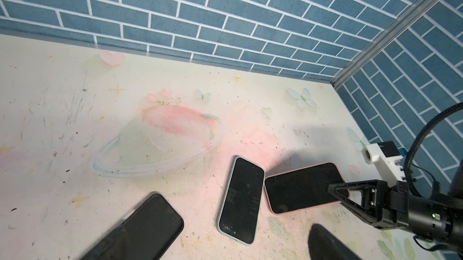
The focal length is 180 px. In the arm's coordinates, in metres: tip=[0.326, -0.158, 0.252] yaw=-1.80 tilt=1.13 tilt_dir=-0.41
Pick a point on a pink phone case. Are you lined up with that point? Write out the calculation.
Pink phone case: pixel (267, 177)
Where the gripper would land, going straight down: (157, 259)
Error right in the image ~ 0.212 m
Error up in the image ~ 0.141 m
Image right, in the arm's axes = (cos(yaw), sin(yaw)) = (cos(-1.80), sin(-1.80)) = (-0.227, -0.974)
Image up, in the arm's axes = (-sin(yaw), cos(yaw)) = (0.974, -0.227)
Move = error right * image right + error up * image up = 0.212 * (-0.227, -0.974) + 0.141 * (0.974, -0.227) = (0.089, -0.238) m
Target = tip + move = (0.326, -0.158) + (0.089, -0.238) = (0.415, -0.396) m
Length of the move = sqrt(0.089**2 + (-0.238)**2) = 0.254 m
Lined up (within 0.02 m)? 0.254 >= 0.02, so no
